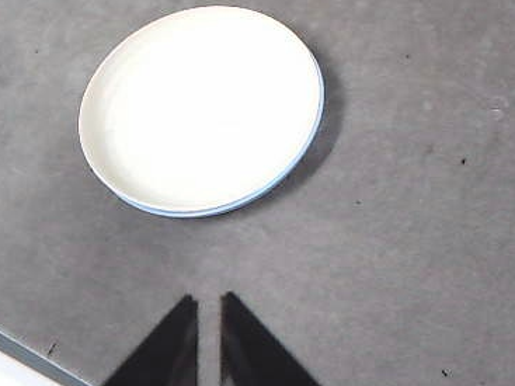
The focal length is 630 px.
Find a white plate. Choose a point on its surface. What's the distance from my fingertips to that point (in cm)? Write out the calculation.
Where the fingertips would meet: at (211, 315), depth ≈ 12.3 cm
White plate: at (199, 112), depth ≈ 53.3 cm
Ahead = object depth − fingertip depth = 53.3 − 12.3 = 41.0 cm
Right of the fingertips ≈ -0.6 cm
Down from the fingertips ≈ -7.2 cm
Total distance = √(ahead² + right² + down²) = √(41.0² + (-0.6)² + (-7.2)²) = 41.6 cm
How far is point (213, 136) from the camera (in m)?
0.51
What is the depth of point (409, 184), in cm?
45.1
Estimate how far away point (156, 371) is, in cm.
9.1
